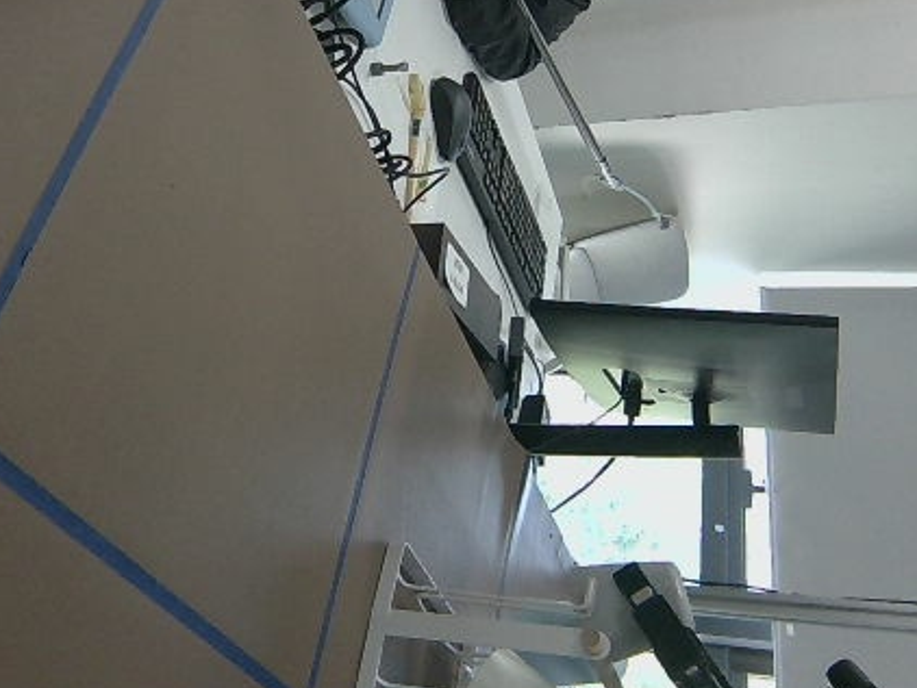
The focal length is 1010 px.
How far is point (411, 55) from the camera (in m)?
1.226
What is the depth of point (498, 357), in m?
1.337
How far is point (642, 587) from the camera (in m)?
0.735
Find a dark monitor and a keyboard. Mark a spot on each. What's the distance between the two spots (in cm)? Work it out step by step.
Dark monitor: at (761, 367), depth: about 115.2 cm
Keyboard: at (485, 161), depth: about 141.9 cm
Gap in the image plane: about 37.2 cm
Depth gap = 141.9 - 115.2 = 26.7 cm
Straight-line distance = sqrt(gap in the image plane^2 + depth gap^2) = sqrt(37.2^2 + 26.7^2) = 45.8 cm
